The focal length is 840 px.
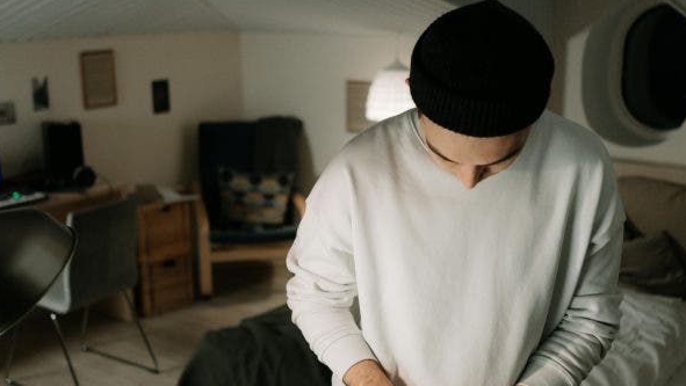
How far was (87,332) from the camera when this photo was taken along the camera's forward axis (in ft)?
15.2

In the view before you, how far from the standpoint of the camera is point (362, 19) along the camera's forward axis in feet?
15.2

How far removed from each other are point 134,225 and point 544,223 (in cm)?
309

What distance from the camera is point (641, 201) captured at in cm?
394

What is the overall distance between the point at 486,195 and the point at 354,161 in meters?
0.20

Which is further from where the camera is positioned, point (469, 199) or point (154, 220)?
point (154, 220)

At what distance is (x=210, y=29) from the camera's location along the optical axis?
18.6 ft

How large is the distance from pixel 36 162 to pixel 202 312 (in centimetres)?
130

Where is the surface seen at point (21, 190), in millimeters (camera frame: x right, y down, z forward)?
(-1674, -12, 4322)

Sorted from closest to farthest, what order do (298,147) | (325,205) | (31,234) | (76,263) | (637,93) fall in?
(31,234), (325,205), (76,263), (637,93), (298,147)

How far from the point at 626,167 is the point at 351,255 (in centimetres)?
331

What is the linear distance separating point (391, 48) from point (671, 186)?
1943mm

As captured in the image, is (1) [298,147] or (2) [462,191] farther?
(1) [298,147]

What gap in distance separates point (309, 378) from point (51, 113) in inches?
104

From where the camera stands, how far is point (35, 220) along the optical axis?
1.06 m

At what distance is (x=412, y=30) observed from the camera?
4.75 metres

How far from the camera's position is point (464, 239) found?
1.21 meters

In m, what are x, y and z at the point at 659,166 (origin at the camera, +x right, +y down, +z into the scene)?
(1.56, -0.13, 4.20)

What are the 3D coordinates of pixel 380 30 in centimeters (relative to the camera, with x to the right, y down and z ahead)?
(22, -96, 500)

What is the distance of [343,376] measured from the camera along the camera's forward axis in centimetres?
124

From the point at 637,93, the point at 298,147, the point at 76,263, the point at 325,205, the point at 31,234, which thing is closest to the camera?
the point at 31,234

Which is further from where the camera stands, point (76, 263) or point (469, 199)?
point (76, 263)

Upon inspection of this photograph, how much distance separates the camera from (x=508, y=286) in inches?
47.9
